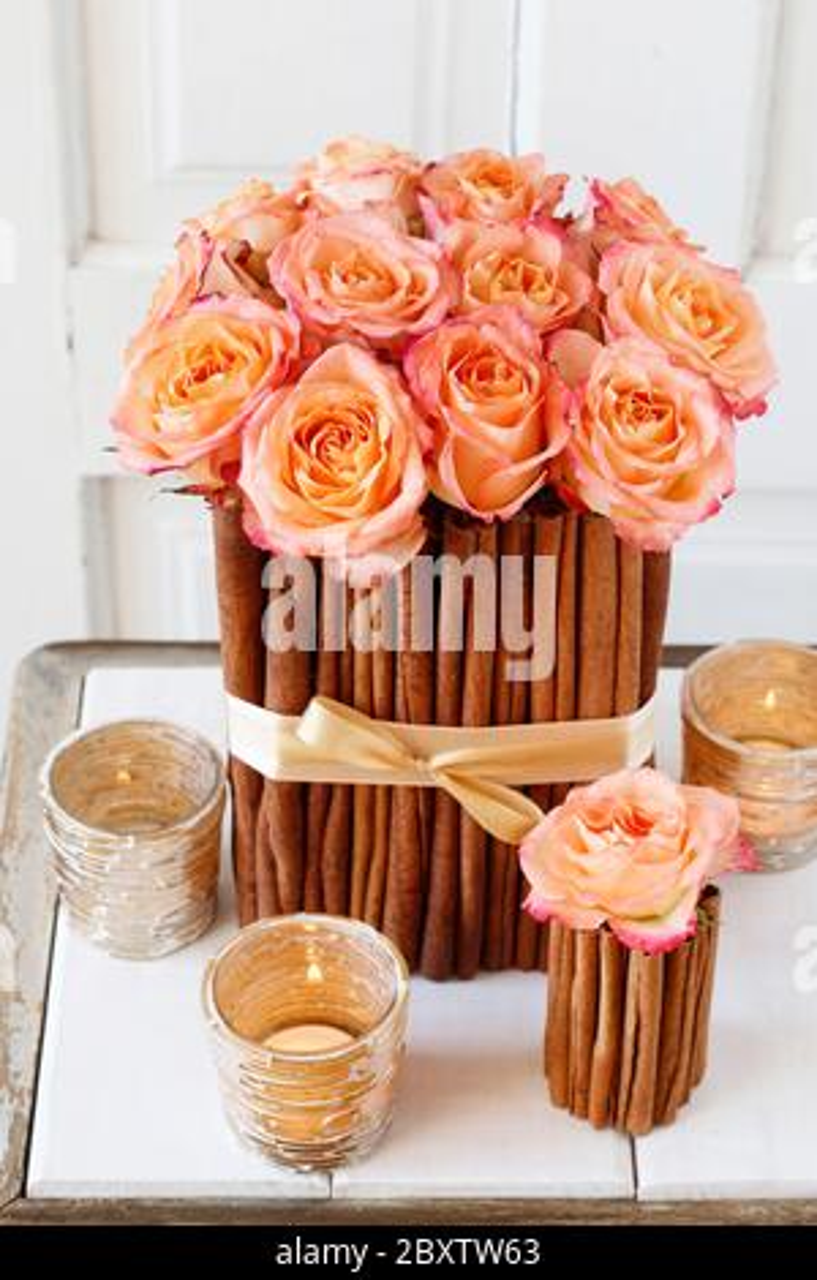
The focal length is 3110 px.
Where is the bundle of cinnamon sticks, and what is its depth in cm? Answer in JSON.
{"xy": [434, 687], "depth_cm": 99.5}
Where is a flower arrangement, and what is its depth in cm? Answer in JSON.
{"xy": [447, 458], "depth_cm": 92.2}
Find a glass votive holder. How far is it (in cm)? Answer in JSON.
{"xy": [309, 1036], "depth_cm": 101.1}
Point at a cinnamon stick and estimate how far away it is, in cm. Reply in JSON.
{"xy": [469, 826], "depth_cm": 101.2}
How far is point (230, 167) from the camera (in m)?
1.29
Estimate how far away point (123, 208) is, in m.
1.30
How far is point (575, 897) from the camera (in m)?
0.95
